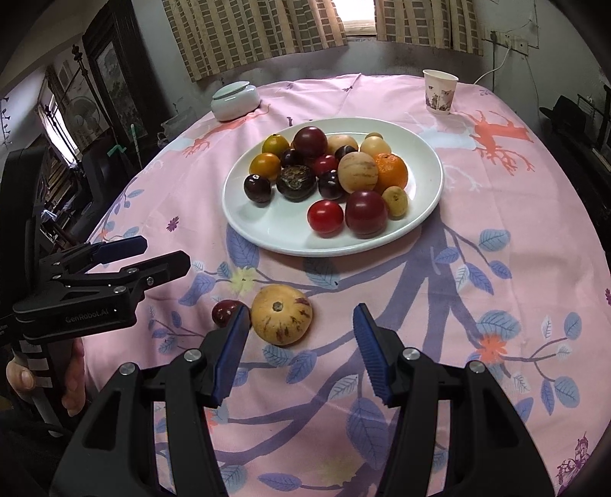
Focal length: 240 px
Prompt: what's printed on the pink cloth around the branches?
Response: blue leaves and some flowers

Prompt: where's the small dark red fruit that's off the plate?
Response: It's on the tablecloth, next to the round yellowish fruit with dark marks.

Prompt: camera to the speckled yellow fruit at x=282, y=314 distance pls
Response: About 0.159 meters.

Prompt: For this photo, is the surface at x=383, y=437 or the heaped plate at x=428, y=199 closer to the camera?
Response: The surface at x=383, y=437 is nearer.

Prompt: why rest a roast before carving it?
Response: so it keeps its juices

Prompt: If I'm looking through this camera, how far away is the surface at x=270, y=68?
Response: 0.984 meters.

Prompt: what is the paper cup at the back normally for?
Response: holding drinks

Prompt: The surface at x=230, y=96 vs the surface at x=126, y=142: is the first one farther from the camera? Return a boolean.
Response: false

